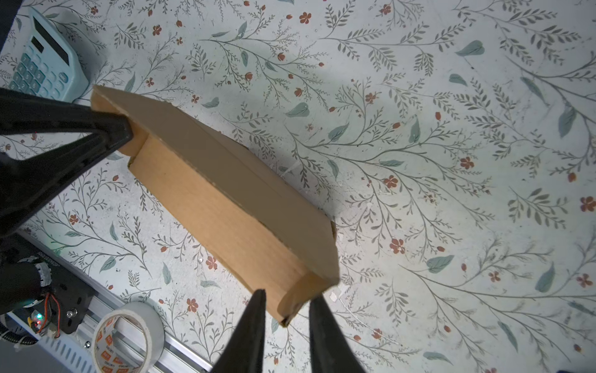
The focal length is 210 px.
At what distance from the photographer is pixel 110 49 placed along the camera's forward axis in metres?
0.345

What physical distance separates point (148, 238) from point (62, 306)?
0.168 metres

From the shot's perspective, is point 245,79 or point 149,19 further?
point 149,19

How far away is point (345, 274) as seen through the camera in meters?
0.271

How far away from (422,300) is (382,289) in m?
0.047

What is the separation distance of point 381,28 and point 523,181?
9.70 inches

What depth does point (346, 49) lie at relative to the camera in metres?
0.284

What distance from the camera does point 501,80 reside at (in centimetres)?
25.4

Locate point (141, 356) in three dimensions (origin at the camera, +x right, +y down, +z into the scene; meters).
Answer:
(-0.219, 0.240, 0.311)

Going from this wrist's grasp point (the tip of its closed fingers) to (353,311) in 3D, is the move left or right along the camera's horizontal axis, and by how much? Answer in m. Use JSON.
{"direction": "right", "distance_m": 0.083}

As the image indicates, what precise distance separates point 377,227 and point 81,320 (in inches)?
18.26

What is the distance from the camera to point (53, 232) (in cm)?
34.5

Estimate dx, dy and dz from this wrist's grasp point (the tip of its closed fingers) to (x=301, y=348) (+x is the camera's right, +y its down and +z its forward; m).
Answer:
(0.016, 0.153, 0.180)

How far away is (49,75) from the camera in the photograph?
0.334 metres

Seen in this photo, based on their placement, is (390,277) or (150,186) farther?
(390,277)

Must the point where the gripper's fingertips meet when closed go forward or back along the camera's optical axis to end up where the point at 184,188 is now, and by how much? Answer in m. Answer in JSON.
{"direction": "forward", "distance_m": 0.048}

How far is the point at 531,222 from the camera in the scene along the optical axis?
0.242m

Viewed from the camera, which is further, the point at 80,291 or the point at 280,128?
the point at 80,291

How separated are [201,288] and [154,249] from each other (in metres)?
0.093

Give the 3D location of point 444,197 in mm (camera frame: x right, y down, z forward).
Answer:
(192, 16, 257)

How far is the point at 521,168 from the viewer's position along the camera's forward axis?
0.246m

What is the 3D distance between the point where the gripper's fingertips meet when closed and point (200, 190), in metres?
0.088

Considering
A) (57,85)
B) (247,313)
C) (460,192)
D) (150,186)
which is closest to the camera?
(247,313)

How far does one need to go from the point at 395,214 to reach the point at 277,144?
0.178 m

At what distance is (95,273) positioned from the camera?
0.329 metres

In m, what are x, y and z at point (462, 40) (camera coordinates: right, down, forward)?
(0.220, -0.167, 0.262)

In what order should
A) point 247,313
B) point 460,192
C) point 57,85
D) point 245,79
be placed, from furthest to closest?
point 57,85 > point 245,79 > point 460,192 > point 247,313
